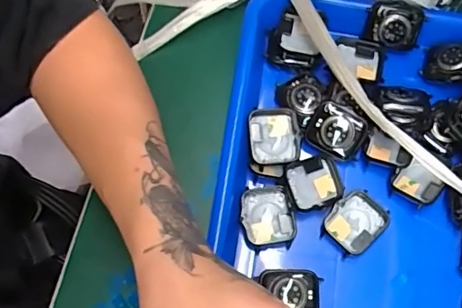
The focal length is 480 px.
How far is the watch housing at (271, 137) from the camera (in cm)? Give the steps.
Edge pixels: (273, 109), (273, 165)
Physical size ~ 4.2 cm
Size in the image = 165 - 109 = 56 px
Distance from the camera = focal length * physical size / size in the image = 480 * 4.2 / 56 = 36.0 cm
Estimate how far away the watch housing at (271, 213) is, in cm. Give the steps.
Edge pixels: (263, 186), (263, 249)
Physical size ~ 4.6 cm
Size in the image = 249 - 186 = 63 px
Distance from the camera = focal length * physical size / size in the image = 480 * 4.6 / 63 = 35.0 cm
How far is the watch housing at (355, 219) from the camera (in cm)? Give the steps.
Edge pixels: (376, 202), (337, 245)
Physical size ~ 4.3 cm
Size in the image = sqrt((376 - 337)**2 + (245 - 202)**2) = 58 px
Distance from the camera = focal length * physical size / size in the image = 480 * 4.3 / 58 = 35.6 cm
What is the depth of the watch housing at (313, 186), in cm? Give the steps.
Edge pixels: (288, 191), (338, 174)
Physical size ~ 3.9 cm
Size in the image = sqrt((338 - 288)**2 + (191 - 174)**2) = 53 px
Distance from the camera = focal length * physical size / size in the image = 480 * 3.9 / 53 = 35.3 cm
